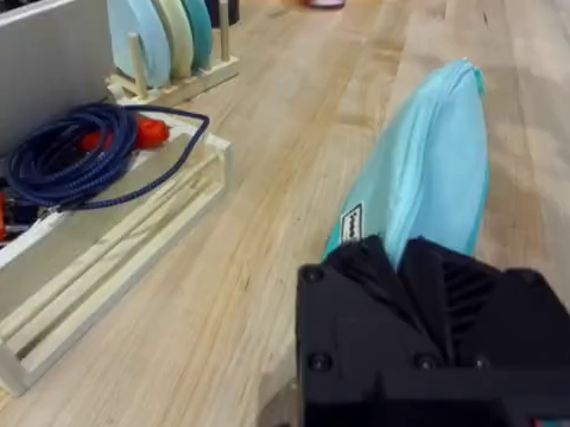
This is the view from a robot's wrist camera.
Distance from camera: which is greater, pixel (x=109, y=367) or pixel (x=206, y=212)? Answer in a sentence. Answer: That would be pixel (x=206, y=212).
Looking at this photo, what's the depth of pixel (x=234, y=33)? Answer in a sentence. Answer: It's 51.4 centimetres away.
Kindly provide the distance between pixel (x=112, y=393) and pixel (x=150, y=387). Tell me briefly. Answer: roughly 1.8 centimetres
For pixel (x=504, y=333) and pixel (x=150, y=387), whose distance to the camera is larger? Answer in a sentence. Answer: I'd go with pixel (x=150, y=387).
